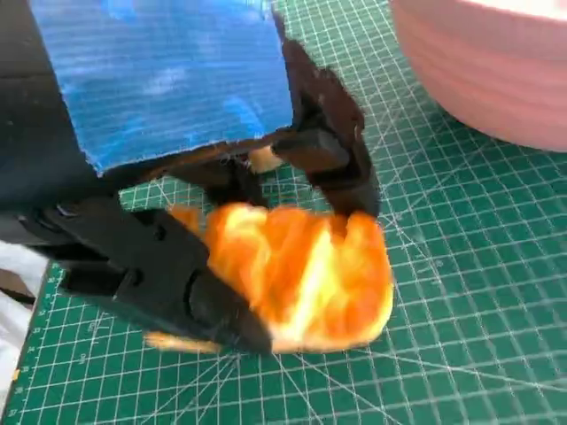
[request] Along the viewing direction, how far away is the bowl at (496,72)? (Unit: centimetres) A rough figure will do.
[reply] 13 centimetres.
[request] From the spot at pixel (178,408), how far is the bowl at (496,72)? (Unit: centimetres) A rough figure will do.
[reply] 19 centimetres.
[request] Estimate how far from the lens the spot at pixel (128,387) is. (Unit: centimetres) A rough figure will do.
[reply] 16 centimetres.
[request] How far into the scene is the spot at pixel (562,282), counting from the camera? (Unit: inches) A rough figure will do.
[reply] 6 inches.
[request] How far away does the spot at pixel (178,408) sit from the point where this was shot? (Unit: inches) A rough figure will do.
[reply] 6 inches.
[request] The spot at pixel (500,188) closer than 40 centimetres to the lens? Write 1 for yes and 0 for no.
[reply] 1
